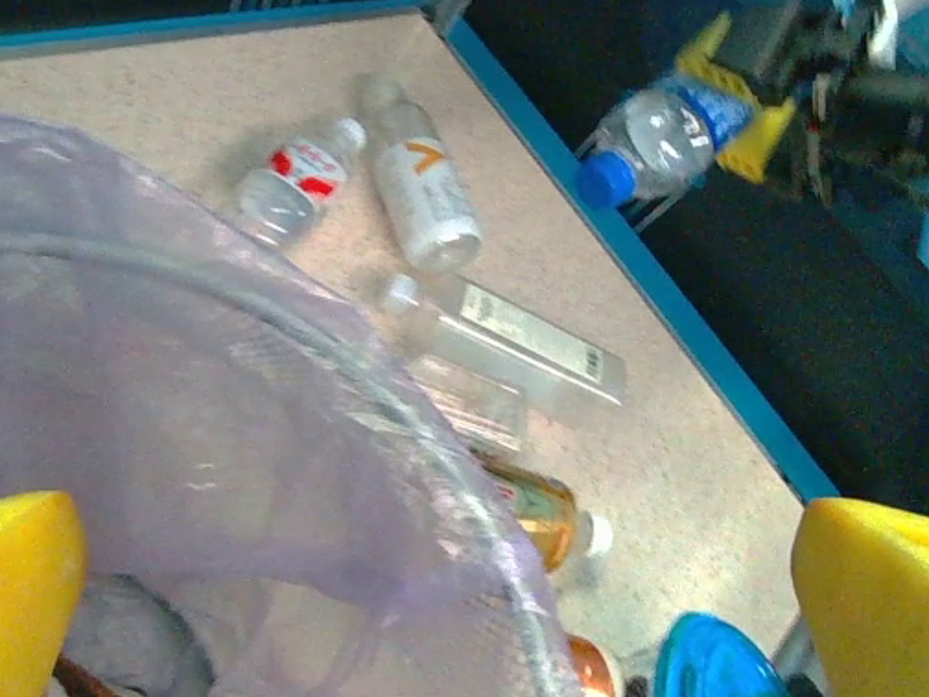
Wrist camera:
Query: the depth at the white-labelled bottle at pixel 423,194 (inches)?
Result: 22.8in
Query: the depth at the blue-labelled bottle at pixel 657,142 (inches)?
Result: 16.0in
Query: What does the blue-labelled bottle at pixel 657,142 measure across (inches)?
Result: 2.3in
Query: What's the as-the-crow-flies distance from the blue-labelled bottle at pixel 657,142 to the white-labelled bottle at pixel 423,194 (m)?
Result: 0.220m
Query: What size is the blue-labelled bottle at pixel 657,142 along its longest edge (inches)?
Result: 3.8in
